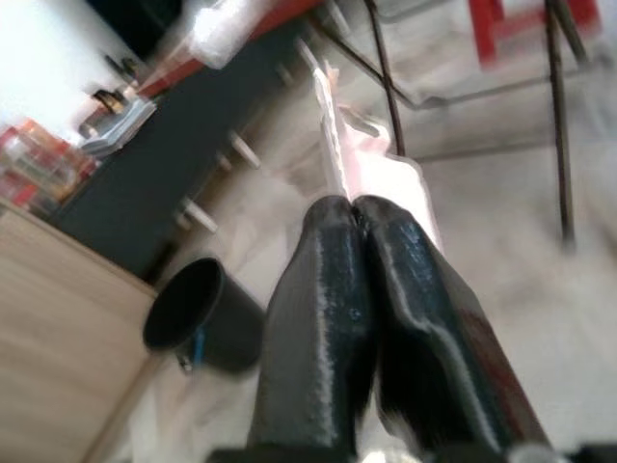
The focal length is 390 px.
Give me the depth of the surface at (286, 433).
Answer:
6.4 cm
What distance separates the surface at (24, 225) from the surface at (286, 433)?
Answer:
134.8 cm
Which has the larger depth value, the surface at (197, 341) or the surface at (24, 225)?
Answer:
The surface at (24, 225)
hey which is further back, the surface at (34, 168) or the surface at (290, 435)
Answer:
The surface at (34, 168)
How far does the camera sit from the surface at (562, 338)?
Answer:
76.2 cm
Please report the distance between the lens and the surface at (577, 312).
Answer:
76.9 cm
